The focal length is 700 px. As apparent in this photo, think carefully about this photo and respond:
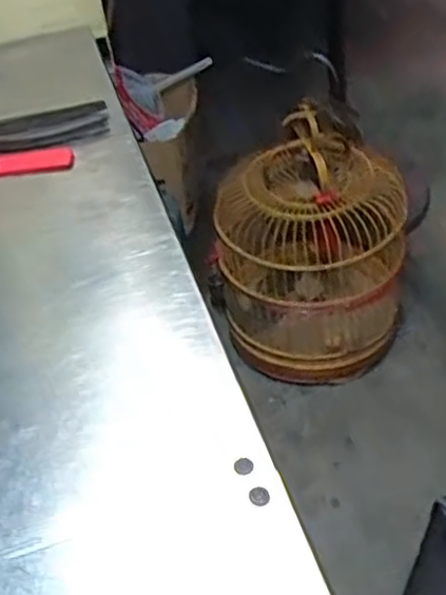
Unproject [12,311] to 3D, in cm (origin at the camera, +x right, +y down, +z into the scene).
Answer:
(-13.6, 1.0, 46.1)

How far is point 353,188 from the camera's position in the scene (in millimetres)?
1173

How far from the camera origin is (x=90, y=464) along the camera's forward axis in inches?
14.32

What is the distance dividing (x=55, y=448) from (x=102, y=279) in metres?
0.139

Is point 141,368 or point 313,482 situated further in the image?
point 313,482

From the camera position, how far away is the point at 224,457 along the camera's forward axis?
1.170 ft

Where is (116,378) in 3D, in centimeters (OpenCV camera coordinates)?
(-6.1, 4.7, 40.3)

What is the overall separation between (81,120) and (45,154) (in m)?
0.052

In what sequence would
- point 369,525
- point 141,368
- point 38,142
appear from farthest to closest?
point 369,525 > point 38,142 > point 141,368

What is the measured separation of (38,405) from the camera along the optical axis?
1.299 ft

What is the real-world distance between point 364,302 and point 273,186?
0.261 m

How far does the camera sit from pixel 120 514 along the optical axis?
33.9 cm

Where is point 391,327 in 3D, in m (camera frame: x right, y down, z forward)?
(0.321, 0.058, 1.324)

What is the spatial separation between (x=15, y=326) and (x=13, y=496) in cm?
12.8

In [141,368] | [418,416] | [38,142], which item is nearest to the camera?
[141,368]

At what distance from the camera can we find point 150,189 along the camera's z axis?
0.556 metres

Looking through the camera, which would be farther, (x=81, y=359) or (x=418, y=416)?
(x=418, y=416)

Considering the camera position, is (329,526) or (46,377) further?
(329,526)

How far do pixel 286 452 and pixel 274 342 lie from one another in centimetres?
21.2

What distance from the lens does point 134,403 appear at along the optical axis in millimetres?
388

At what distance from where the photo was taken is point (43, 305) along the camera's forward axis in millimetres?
460

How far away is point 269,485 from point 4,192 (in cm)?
35.3

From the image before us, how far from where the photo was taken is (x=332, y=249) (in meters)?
1.309
